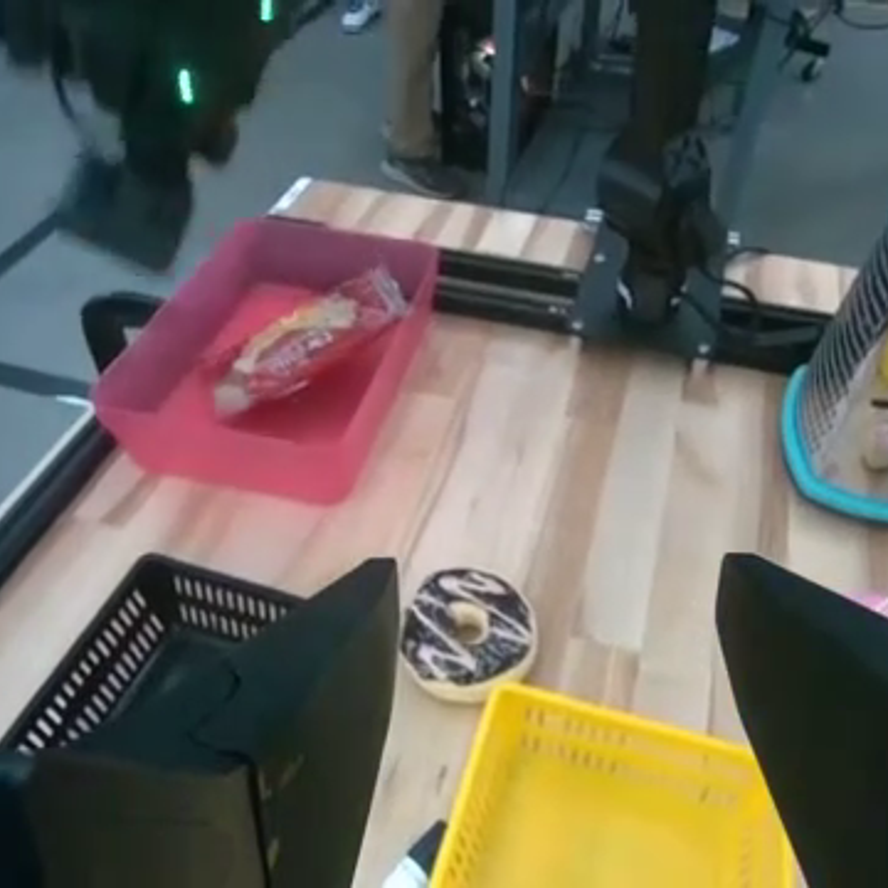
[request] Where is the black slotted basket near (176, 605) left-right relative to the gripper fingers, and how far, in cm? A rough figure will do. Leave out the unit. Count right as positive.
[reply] -20
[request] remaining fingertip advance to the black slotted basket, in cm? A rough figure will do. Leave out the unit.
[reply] 32
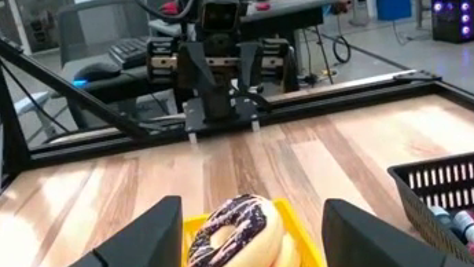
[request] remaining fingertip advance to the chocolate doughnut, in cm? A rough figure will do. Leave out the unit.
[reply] 17
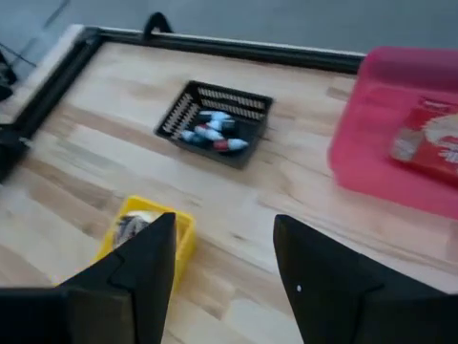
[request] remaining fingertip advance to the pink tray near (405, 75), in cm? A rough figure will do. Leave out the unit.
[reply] 34
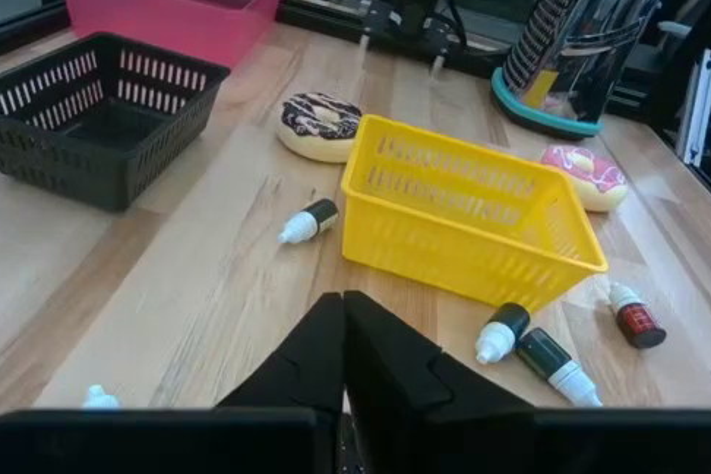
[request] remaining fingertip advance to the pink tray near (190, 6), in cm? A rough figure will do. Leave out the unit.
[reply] 39
